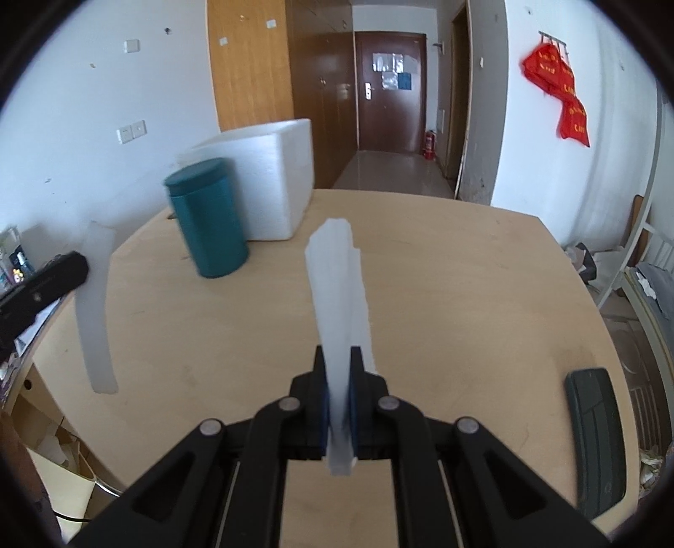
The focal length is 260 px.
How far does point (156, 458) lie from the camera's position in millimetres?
147

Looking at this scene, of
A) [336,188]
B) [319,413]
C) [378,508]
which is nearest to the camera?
[319,413]

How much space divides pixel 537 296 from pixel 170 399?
0.441 metres

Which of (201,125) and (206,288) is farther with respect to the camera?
(201,125)

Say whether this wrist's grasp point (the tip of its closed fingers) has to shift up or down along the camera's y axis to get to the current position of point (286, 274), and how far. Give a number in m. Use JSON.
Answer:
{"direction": "up", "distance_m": 0.053}

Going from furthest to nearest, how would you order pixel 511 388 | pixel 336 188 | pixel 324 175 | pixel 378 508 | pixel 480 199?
pixel 336 188 > pixel 324 175 > pixel 480 199 > pixel 511 388 > pixel 378 508

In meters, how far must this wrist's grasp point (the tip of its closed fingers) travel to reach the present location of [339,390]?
0.037

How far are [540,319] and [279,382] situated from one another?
29.9cm

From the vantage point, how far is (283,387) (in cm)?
20.9

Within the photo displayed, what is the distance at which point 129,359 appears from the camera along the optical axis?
0.225m

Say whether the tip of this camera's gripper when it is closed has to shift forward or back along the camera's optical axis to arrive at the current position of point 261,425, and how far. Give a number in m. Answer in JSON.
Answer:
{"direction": "back", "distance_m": 0.063}

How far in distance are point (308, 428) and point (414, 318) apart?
207 millimetres

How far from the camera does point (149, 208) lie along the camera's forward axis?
3.557ft

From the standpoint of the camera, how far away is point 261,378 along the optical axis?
0.215 m

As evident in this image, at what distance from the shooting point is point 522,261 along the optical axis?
1.054ft

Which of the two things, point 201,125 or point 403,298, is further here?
point 201,125

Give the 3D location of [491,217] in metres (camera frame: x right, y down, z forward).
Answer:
(0.297, -0.134, 0.421)

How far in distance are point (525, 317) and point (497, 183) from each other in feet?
4.689

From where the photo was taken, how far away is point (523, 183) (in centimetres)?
119.6

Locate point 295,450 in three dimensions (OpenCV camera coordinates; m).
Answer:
(-0.013, 0.049, 0.066)

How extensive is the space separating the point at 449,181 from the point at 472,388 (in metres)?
2.999

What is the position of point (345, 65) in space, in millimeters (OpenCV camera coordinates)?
(92, -2671, 2265)

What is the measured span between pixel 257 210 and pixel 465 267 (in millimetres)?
299

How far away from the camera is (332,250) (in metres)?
0.130

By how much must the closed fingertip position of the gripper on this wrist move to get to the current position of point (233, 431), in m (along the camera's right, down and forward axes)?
(-0.034, 0.009, -0.062)

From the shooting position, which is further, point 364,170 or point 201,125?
point 364,170

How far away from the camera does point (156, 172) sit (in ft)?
3.483
